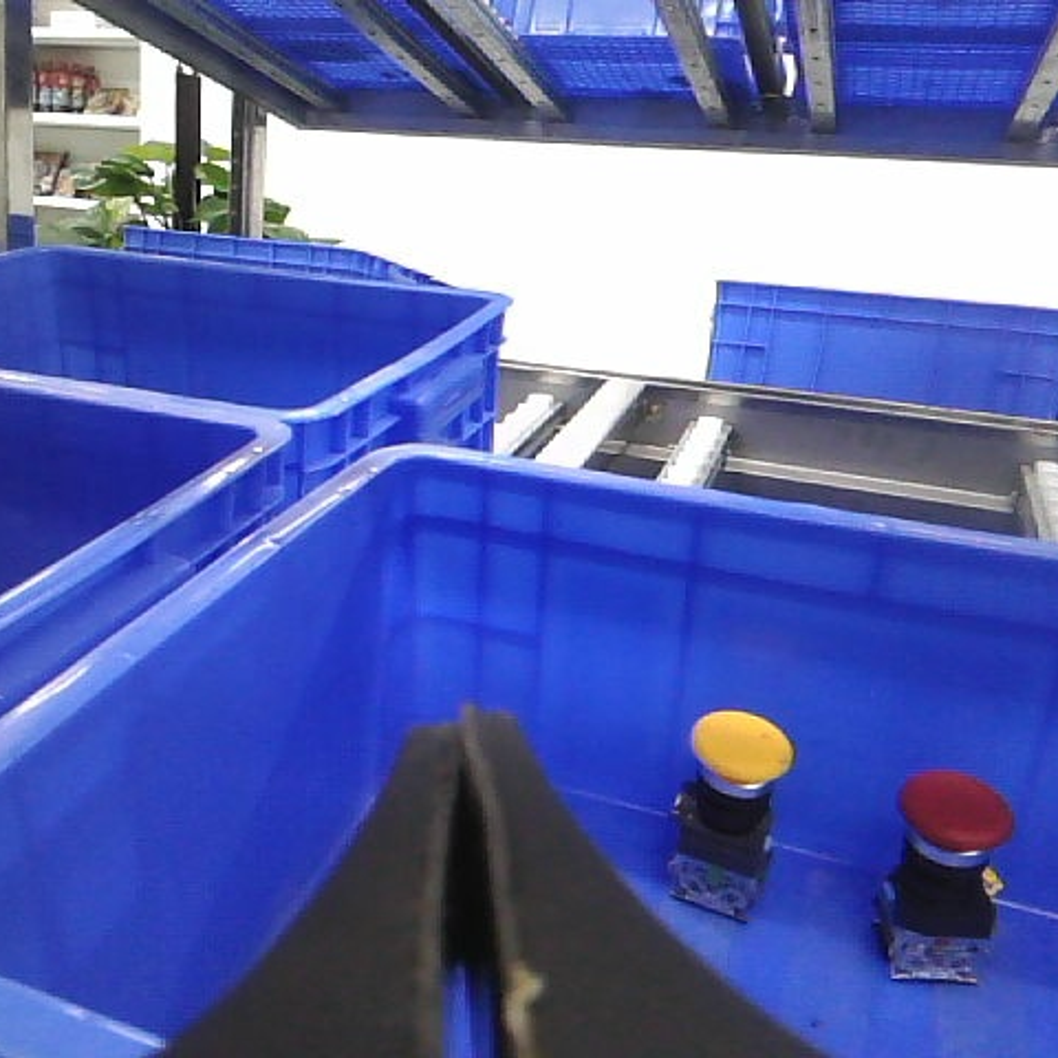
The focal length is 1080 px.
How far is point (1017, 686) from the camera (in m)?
0.420
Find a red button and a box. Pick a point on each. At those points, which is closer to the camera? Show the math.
Red button: pixel (955, 810), depth: about 39.6 cm
Box: pixel (78, 882), depth: about 30.8 cm
Compare the depths: 30.8 < 39.6
Answer: box
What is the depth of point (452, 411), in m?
0.685
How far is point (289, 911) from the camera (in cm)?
44.5
